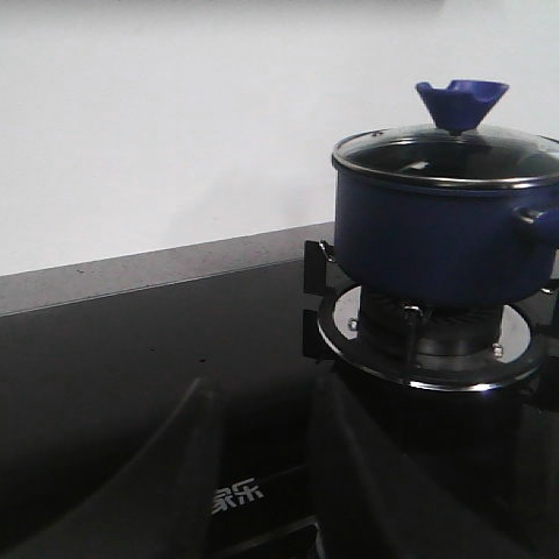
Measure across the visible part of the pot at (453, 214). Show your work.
Actual size ≈ 15.4 cm
Edges: (484, 82), (490, 305)
Size in pixels = √((490 − 484)² + (305 − 82)²) = 223 px
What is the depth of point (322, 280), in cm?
49.2
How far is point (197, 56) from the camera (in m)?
0.56
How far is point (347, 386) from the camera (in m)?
0.41
